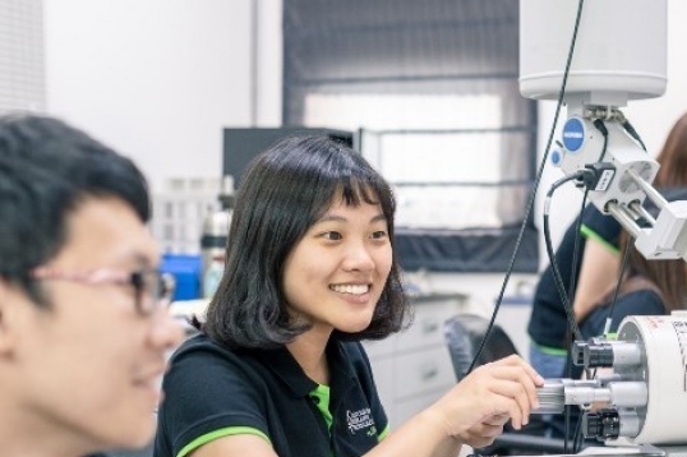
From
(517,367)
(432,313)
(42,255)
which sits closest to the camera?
(42,255)

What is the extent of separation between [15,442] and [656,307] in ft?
6.03

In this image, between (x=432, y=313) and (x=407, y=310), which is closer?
(x=407, y=310)

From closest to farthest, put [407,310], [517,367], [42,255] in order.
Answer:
[42,255]
[517,367]
[407,310]

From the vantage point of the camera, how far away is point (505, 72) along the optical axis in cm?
444

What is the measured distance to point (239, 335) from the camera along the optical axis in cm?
150

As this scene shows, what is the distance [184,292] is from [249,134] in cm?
65

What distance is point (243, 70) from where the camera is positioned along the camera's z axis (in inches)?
190

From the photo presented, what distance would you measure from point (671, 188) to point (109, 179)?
2.24 metres

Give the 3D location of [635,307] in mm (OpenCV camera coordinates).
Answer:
(610, 163, 2520)

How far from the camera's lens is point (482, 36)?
448 cm

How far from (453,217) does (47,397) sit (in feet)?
12.3

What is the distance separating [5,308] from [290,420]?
0.74m

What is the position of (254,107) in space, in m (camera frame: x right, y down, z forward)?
(-0.34, -0.46, 4.86)

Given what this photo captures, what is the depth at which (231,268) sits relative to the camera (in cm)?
155

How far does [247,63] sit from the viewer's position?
485cm

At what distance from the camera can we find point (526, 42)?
1.63 m

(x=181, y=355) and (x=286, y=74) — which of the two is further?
(x=286, y=74)

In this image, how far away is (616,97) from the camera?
63.4 inches

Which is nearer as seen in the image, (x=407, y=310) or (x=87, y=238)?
(x=87, y=238)

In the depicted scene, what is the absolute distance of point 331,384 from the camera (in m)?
1.64

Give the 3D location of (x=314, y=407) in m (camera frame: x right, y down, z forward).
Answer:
(-0.04, 0.23, 1.57)

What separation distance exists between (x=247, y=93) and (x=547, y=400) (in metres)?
3.53
